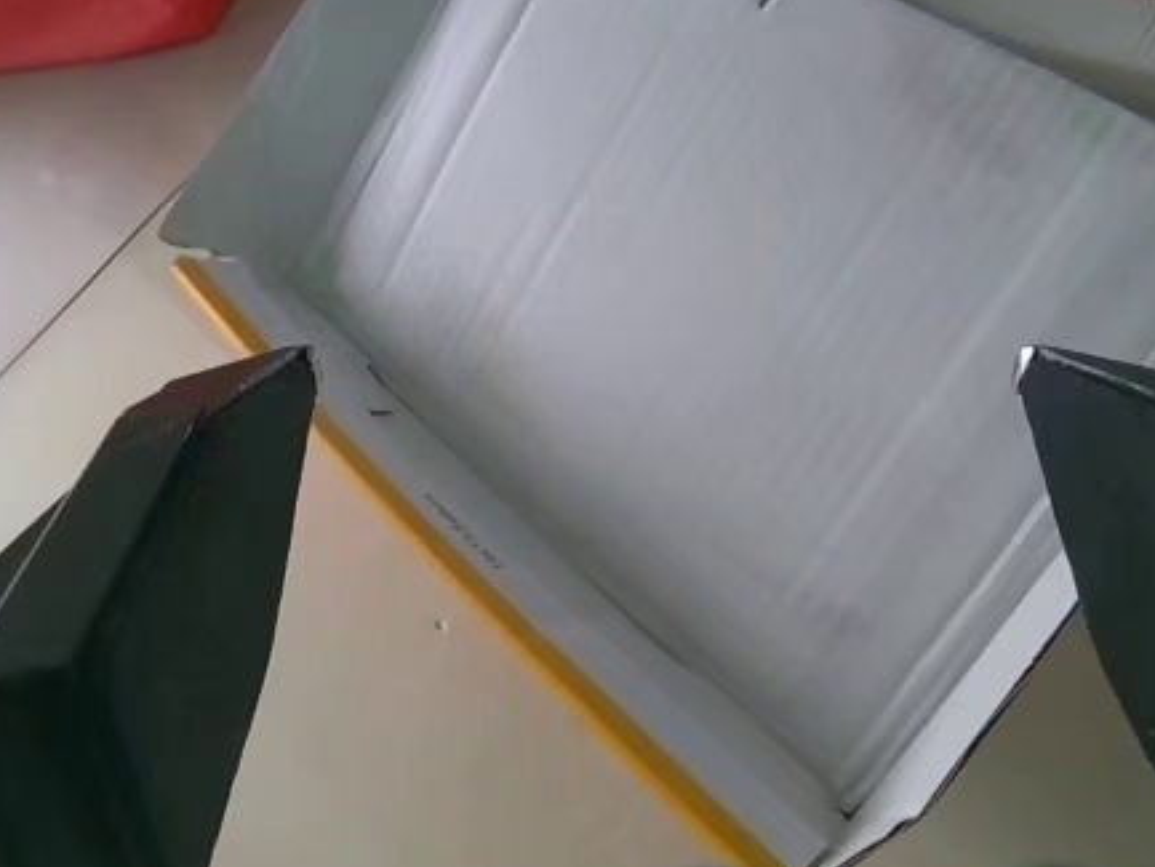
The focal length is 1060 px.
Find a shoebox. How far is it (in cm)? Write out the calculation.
Location: (665, 244)
Edge pixels: (447, 569), (940, 22)
Span in the image = sqrt((940 - 447)^2 + (569 - 22)^2) = 736 px
Real span: about 14.3 cm
Depth = focal length * real span / span in the image = 1060 * 14.3 / 736 = 20.6 cm
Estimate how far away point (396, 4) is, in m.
0.259
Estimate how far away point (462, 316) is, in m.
0.250
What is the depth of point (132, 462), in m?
0.073
